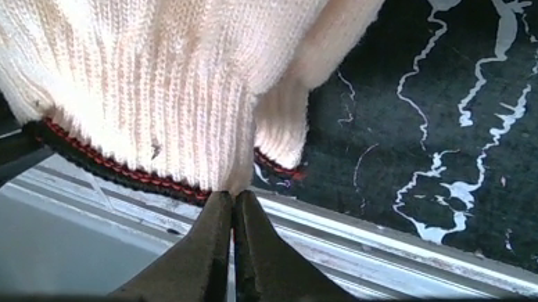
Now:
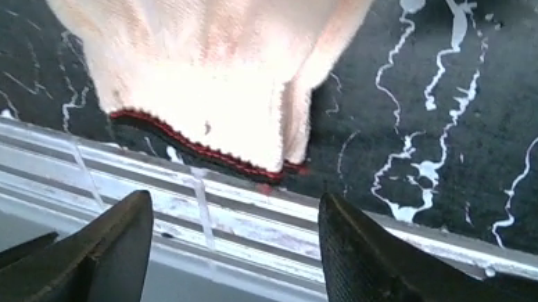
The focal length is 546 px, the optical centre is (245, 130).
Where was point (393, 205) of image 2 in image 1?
[418, 224]
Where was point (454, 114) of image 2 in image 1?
[495, 133]
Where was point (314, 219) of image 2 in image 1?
[325, 229]
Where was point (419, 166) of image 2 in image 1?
[450, 187]
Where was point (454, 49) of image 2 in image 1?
[498, 57]
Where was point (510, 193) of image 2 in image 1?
out of view
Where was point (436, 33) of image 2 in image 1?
[475, 38]
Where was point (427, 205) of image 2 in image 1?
[459, 228]
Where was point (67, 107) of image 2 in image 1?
hidden
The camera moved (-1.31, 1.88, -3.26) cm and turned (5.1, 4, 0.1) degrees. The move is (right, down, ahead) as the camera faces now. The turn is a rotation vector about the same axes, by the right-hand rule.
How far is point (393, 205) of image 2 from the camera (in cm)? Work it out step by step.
Same point in image 1: (418, 224)
Lens distortion: small
With the camera's turn undone = (418, 224) rotated by (-5.1, -4, -0.1) degrees = (380, 272)
Parallax in y = 272 - 205 = 67 px
Pixels from centre = 272 - 130 = 142 px
Depth = (focal length * move down - pixels from centre * move ahead) / parallax = (546 * 1.88 - 142 * (-3.26)) / 67 = (1026.48 - (-462.92)) / 67 = 1489.4 / 67 = 22.2 cm
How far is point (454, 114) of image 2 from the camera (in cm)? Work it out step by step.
Same point in image 1: (495, 133)
Lens distortion: small
With the camera's turn undone = (495, 133) rotated by (-5.1, -4, -0.1) degrees = (451, 181)
Parallax in y = 181 - 114 = 67 px
Pixels from centre = 181 - 130 = 51 px
Depth = (focal length * move down - pixels from centre * move ahead) / parallax = (546 * 1.88 - 51 * (-3.26)) / 67 = (1026.48 - (-166.26)) / 67 = 1192.74 / 67 = 17.8 cm
